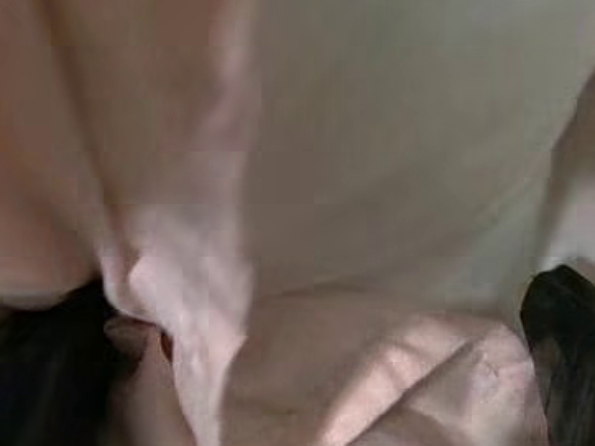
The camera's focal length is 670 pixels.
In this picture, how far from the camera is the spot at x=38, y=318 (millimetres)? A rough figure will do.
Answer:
~82 mm
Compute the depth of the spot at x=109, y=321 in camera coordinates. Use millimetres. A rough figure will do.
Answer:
~83 mm
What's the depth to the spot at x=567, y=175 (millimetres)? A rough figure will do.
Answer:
~105 mm
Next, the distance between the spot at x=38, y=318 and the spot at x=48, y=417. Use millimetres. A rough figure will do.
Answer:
~16 mm
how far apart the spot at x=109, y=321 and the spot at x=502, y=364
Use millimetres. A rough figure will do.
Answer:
~63 mm
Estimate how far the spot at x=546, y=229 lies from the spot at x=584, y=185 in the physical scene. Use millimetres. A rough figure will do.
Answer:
~9 mm
